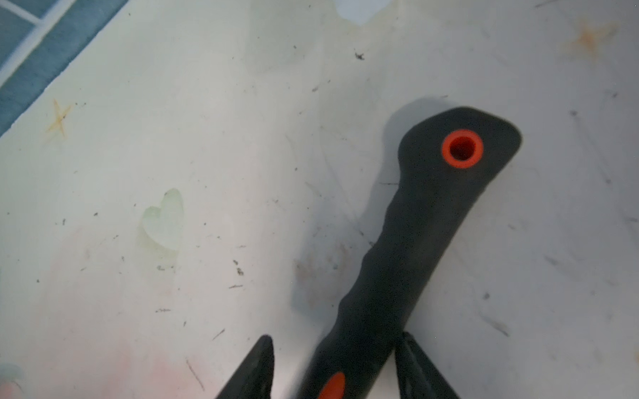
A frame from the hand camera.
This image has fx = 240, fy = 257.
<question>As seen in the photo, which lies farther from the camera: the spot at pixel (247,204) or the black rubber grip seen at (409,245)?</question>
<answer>the spot at pixel (247,204)</answer>
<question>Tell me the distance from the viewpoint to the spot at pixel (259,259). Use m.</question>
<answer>around 0.120 m</answer>
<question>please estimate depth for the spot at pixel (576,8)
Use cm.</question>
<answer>around 8.6 cm</answer>
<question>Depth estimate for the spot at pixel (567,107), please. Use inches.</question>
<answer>around 3.3 in</answer>
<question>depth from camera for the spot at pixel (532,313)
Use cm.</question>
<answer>around 8.1 cm</answer>
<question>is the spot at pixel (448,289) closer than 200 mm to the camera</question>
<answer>yep</answer>
